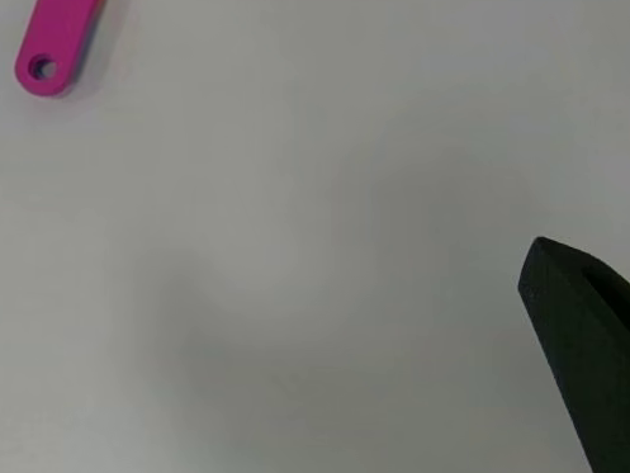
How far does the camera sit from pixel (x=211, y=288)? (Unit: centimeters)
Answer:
About 26.5 centimeters.
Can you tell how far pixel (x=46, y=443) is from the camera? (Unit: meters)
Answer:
About 0.247 meters.
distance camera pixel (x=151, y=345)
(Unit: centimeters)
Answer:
About 25.8 centimeters.
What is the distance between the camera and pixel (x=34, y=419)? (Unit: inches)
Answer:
About 9.8 inches.
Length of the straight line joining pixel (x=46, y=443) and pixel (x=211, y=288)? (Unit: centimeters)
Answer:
About 7.2 centimeters.
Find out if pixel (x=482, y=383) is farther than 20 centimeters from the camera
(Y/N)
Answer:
Y.
